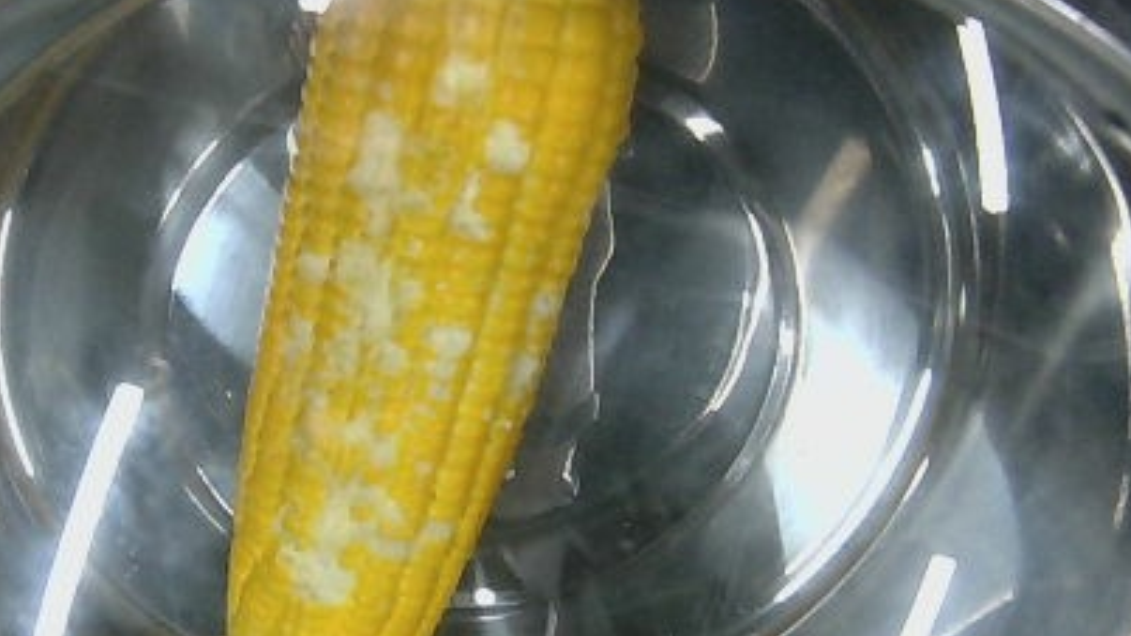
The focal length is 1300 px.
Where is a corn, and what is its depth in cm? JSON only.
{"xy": [462, 122], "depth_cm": 18.9}
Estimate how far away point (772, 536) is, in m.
0.28
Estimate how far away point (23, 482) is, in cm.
26.7
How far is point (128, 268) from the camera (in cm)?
26.3
